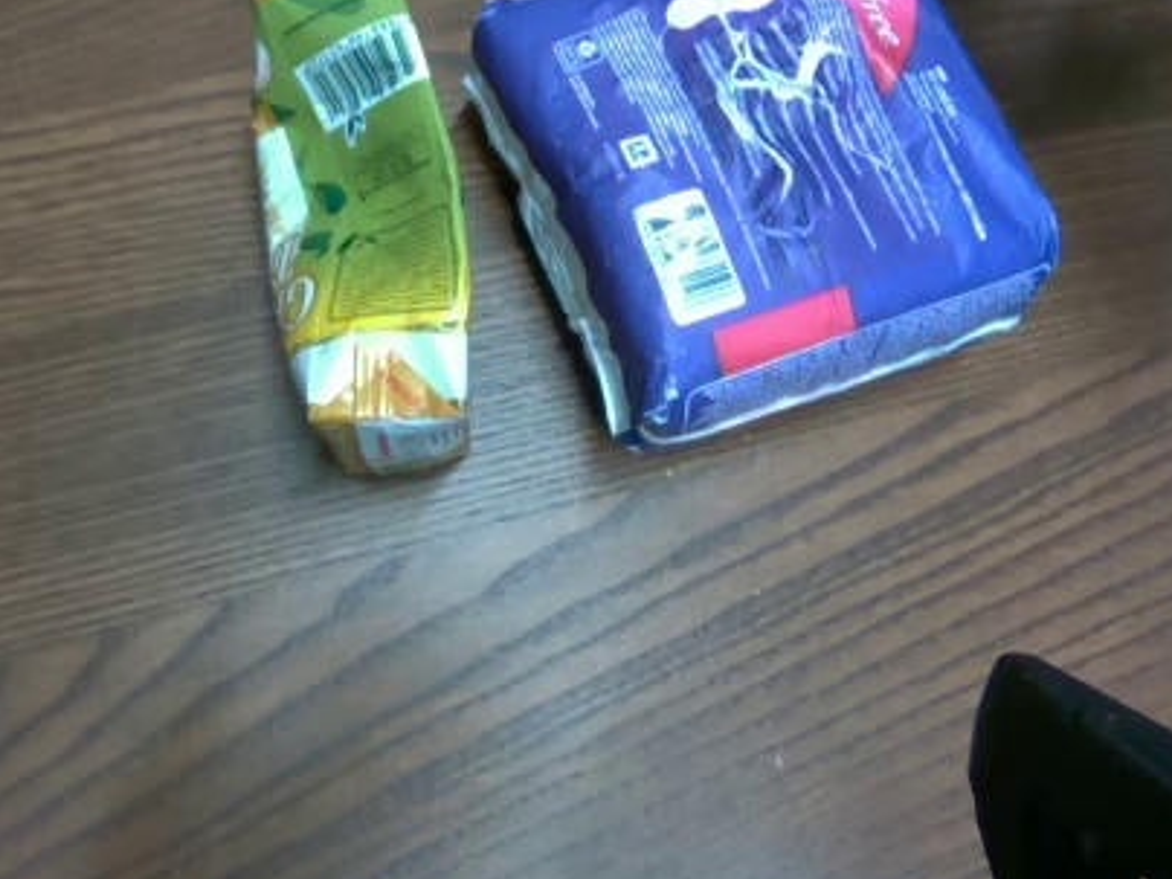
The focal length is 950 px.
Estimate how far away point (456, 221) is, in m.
0.231
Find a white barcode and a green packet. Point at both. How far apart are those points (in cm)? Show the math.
White barcode: at (680, 230), depth ≈ 23.7 cm
Green packet: at (358, 166), depth ≈ 24.0 cm
Offset across the image ≈ 8.3 cm
Depth offset = 24.0 - 23.7 = 0.3 cm
Total distance = √(offset across the image² + depth offset²) = √(8.3² + 0.3²) = 8.3 cm
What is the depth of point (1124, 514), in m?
0.280
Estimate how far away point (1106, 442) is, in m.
0.286
